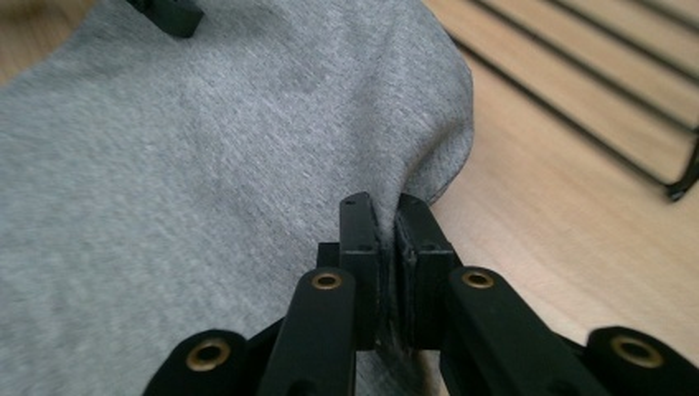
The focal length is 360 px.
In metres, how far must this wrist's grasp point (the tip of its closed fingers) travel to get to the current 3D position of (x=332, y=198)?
0.027

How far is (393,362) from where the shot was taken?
0.297 feet

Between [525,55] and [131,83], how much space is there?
196 millimetres

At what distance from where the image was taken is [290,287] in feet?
0.381

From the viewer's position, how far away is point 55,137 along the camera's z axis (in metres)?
0.158

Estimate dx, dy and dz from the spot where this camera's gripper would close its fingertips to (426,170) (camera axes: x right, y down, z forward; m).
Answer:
(0.018, -0.016, 0.014)

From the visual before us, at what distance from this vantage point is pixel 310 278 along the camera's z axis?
7.0 centimetres

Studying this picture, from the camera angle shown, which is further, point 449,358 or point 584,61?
point 584,61

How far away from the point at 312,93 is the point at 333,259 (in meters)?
0.100

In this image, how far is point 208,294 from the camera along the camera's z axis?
0.112 meters

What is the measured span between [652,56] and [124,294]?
0.829 feet

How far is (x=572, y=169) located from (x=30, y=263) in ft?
0.692

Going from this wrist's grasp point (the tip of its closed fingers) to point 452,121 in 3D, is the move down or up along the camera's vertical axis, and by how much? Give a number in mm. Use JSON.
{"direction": "up", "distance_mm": 32}

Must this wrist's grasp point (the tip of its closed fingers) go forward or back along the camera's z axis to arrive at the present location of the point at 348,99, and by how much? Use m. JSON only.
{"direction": "forward", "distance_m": 0.040}

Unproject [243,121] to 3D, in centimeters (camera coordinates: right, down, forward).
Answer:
(-4.7, -3.4, 16.0)

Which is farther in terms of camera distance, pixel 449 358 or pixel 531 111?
pixel 531 111

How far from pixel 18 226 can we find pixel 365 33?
158 mm

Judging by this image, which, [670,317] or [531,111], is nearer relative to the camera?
[670,317]

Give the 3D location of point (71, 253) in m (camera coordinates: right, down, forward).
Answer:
(-0.098, 0.020, 0.125)

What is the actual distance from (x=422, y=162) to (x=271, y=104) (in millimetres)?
77

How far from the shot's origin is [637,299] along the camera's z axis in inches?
5.01

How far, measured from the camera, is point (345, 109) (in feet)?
0.492

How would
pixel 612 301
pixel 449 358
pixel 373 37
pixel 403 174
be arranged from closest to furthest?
pixel 449 358 < pixel 403 174 < pixel 612 301 < pixel 373 37

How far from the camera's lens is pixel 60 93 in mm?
167

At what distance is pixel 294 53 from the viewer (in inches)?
6.59

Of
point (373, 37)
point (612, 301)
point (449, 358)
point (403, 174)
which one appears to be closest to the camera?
point (449, 358)

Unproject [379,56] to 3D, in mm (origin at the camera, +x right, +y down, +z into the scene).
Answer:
(13, -59, 149)
